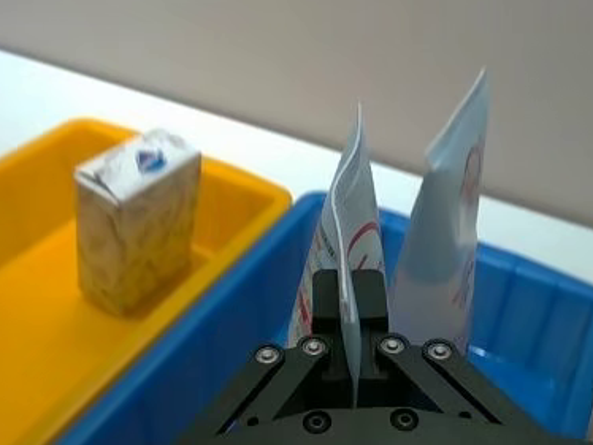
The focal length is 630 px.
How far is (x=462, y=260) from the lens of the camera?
23.6 centimetres

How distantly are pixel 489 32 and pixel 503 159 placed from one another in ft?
0.31

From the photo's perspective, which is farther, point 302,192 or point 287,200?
point 302,192

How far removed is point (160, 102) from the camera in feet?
1.88

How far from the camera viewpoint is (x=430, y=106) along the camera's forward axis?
45.0cm

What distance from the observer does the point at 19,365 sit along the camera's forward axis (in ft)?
1.08

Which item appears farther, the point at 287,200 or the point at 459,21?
the point at 459,21

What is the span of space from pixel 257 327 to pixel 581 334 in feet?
0.52

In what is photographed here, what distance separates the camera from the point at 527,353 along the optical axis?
1.060ft

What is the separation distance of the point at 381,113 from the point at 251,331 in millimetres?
229

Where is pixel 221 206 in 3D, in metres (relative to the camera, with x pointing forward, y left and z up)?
(0.367, 0.043, 0.009)

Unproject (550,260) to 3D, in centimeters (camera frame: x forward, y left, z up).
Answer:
(40.9, -17.0, -2.5)

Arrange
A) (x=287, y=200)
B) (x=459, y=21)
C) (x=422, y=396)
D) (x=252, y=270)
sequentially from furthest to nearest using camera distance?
(x=459, y=21)
(x=287, y=200)
(x=252, y=270)
(x=422, y=396)

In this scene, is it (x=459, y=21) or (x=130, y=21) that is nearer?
(x=459, y=21)

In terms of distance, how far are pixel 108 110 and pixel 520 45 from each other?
35.3 centimetres

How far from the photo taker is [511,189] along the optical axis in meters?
0.45

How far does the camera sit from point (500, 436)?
0.12 metres

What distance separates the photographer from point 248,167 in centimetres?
49.8

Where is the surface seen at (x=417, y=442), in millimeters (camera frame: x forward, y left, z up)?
(116, -23, -41)

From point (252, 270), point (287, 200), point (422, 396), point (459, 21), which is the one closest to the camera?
point (422, 396)

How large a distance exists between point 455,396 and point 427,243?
3.64 inches

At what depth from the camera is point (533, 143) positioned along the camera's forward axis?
0.42 meters

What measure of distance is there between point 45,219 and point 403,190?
256mm
